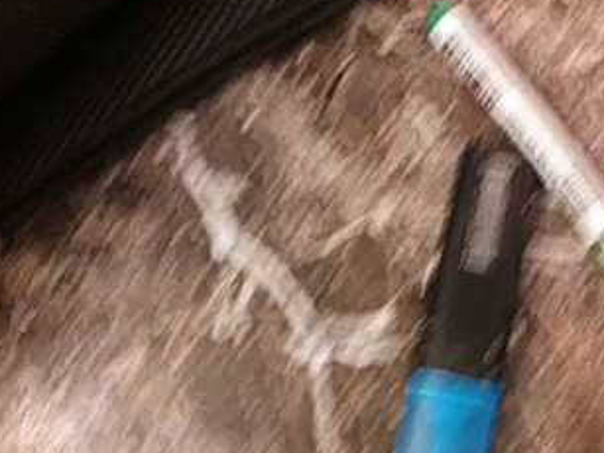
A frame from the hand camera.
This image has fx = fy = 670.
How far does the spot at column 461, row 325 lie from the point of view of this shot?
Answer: 7.3 inches
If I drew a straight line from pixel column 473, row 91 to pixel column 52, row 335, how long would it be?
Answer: 6.5 inches
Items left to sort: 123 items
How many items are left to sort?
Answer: 123 items
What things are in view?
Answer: There is a white pen with green ends, a black and blue object, and a dark ribbed item on a brown patterned surface.
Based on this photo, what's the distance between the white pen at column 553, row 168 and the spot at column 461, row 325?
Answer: 2.3 inches
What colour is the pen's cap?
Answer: The pen's cap is green.
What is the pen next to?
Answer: The pen is next to a black object with a blue part.
